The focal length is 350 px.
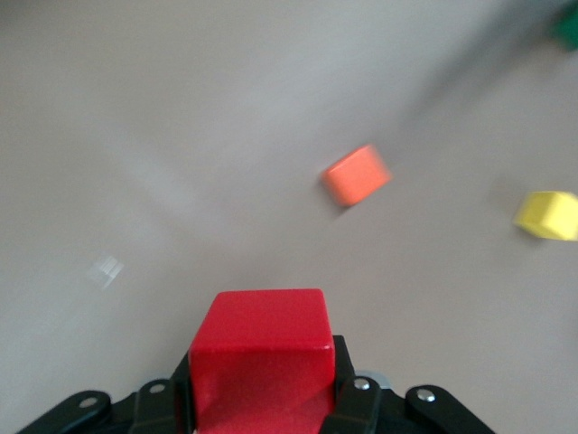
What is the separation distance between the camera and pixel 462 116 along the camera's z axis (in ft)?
1.528

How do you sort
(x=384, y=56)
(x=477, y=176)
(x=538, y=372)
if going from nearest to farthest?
(x=384, y=56)
(x=477, y=176)
(x=538, y=372)

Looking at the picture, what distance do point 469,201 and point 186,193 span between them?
0.371 meters

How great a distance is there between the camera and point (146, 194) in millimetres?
406

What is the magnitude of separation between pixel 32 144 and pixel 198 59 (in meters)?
0.206

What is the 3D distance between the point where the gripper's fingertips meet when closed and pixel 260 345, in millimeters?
51

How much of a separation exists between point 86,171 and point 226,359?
14.24 inches

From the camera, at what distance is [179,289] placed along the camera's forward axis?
0.417 metres

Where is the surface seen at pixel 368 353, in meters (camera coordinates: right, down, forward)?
(0.101, 0.176, 0.461)

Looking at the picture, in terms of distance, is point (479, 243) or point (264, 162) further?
point (479, 243)

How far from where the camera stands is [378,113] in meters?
0.447

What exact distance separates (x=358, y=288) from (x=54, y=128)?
404 millimetres

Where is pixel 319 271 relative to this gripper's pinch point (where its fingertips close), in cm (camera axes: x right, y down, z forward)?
(4.5, 0.2, 28.0)

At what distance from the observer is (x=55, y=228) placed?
0.391m

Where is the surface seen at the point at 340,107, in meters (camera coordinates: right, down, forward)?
(0.062, -0.142, 0.438)

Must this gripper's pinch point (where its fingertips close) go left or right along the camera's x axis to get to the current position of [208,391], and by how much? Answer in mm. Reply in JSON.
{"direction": "left", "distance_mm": 18}

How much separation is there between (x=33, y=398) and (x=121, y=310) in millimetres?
136

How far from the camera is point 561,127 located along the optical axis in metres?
0.491

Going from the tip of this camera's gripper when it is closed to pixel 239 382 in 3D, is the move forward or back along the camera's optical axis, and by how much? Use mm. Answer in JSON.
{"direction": "back", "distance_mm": 46}

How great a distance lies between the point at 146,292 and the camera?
0.411 meters

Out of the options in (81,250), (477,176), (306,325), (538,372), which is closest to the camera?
(306,325)

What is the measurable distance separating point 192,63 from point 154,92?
0.182 ft

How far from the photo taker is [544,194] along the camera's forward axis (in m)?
0.464

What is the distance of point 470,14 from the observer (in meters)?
0.460

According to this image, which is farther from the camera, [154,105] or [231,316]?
[154,105]

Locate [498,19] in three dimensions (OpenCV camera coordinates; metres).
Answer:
(0.277, -0.271, 0.467)

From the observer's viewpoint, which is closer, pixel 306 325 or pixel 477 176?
pixel 306 325
